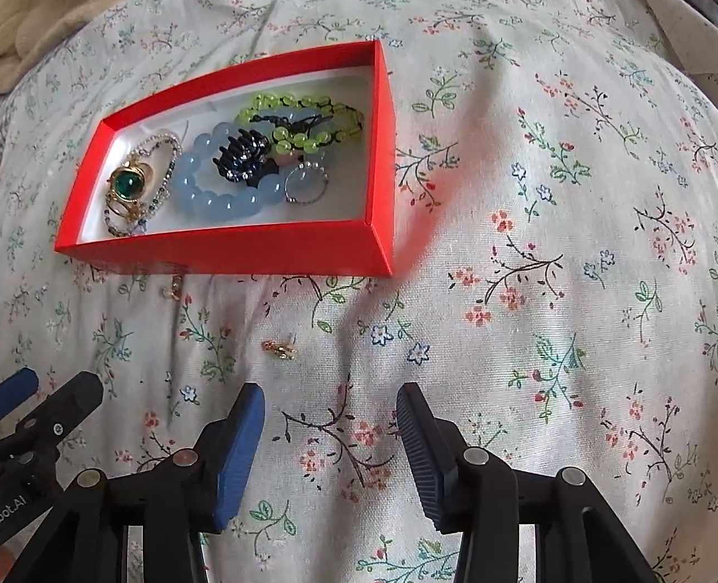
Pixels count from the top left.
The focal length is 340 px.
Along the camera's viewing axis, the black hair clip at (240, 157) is 13 centimetres out.
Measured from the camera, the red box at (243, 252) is 13 centimetres away.
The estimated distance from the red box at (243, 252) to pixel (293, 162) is 4 centimetres.
